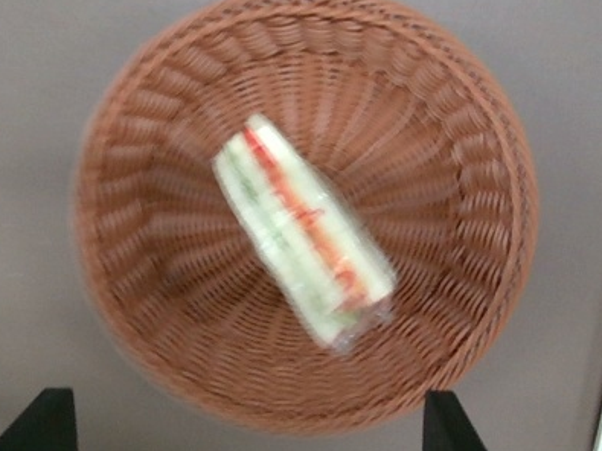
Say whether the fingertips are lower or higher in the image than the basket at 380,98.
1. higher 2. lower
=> 2. lower
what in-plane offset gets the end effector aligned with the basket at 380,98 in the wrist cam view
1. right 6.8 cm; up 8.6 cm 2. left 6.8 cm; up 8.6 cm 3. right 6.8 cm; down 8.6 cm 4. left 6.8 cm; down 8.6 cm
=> 1. right 6.8 cm; up 8.6 cm
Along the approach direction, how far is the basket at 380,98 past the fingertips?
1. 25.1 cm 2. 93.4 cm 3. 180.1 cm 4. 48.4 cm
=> 1. 25.1 cm
